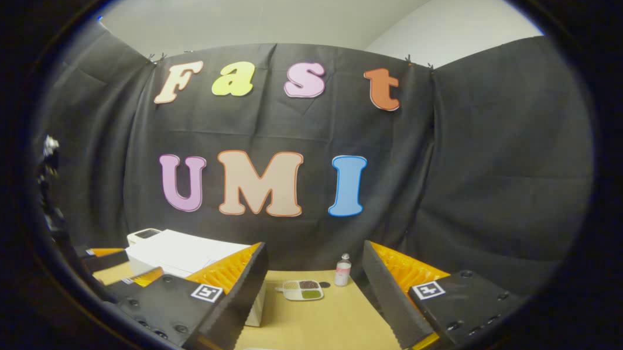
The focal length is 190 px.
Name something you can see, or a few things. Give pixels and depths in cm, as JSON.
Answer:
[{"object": "small bottle", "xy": [342, 271], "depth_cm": 66.4}, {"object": "microwave", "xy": [185, 251], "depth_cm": 43.6}]

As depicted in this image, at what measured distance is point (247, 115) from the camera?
736 millimetres

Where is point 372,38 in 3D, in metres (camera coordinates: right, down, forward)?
(0.674, -1.729, 1.486)

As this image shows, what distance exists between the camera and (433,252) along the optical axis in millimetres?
691

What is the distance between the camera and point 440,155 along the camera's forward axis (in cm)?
75.6

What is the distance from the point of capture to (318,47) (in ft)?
2.511

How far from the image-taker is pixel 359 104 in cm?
79.2

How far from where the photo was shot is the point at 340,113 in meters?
0.782

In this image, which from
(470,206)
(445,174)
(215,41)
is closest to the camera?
(470,206)

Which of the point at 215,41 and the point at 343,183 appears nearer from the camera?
the point at 343,183

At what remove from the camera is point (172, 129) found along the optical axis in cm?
68.9

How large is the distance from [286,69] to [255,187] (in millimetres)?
636

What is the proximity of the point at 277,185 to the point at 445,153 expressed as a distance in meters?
0.796

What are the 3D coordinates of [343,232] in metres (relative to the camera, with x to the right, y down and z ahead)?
(0.146, 0.300, 0.820)

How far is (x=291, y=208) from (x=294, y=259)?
29.0 cm

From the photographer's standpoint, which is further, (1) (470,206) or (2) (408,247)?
(2) (408,247)

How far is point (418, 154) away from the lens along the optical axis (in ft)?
2.695

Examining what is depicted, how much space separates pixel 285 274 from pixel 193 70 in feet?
4.046
